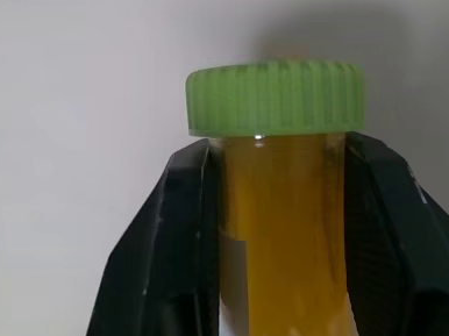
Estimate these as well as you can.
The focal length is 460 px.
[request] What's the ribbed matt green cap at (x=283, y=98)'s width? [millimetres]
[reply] 12mm
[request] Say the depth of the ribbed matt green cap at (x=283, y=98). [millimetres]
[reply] 76mm
